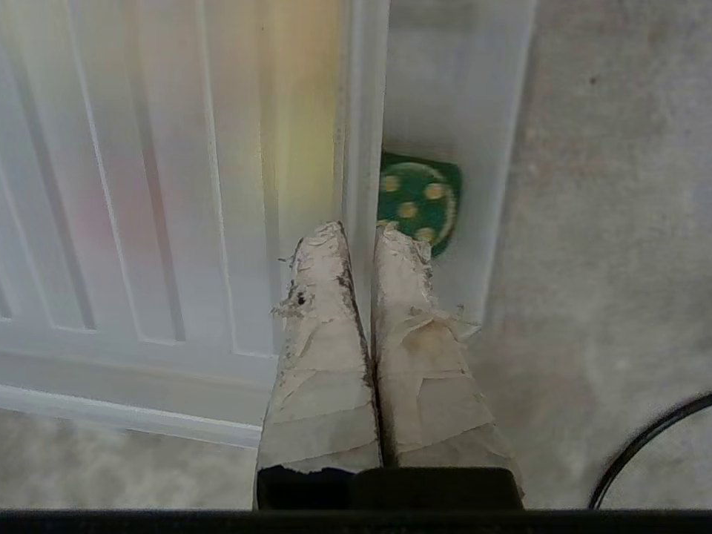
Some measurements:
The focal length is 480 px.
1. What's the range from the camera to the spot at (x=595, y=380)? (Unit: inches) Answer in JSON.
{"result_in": 12.8}
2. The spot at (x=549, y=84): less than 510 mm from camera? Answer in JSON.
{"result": true}
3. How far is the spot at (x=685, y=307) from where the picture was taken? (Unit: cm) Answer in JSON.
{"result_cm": 31.4}
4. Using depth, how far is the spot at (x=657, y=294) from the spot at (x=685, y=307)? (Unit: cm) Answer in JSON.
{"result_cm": 2.0}
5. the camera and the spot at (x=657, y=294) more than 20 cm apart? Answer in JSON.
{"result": true}
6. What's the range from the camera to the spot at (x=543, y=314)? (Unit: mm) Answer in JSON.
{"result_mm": 315}
